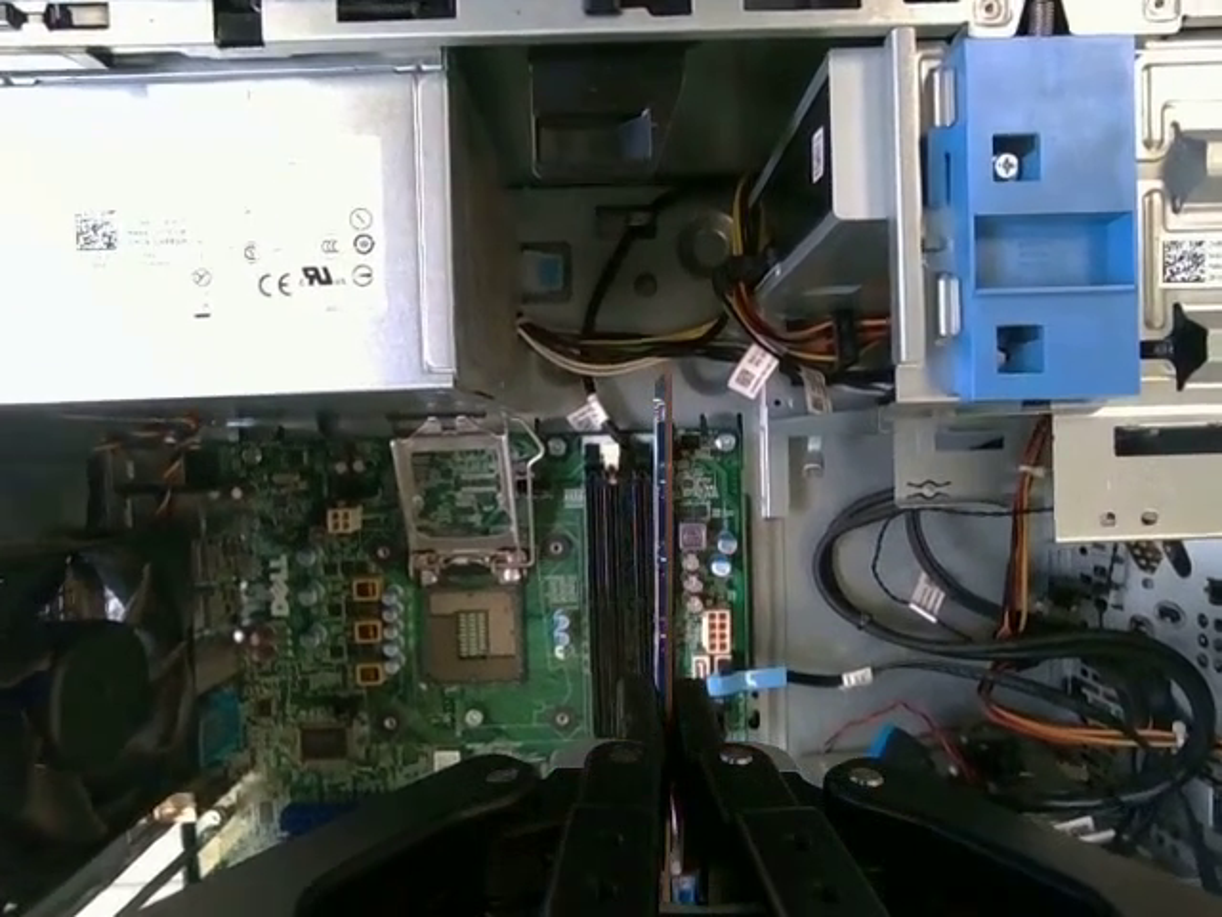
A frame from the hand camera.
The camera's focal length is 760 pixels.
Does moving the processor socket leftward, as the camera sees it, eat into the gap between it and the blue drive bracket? no
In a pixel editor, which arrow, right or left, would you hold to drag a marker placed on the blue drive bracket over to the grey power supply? left
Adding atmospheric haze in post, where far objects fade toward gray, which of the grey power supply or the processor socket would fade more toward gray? the processor socket
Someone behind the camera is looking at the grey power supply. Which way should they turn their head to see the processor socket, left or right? right
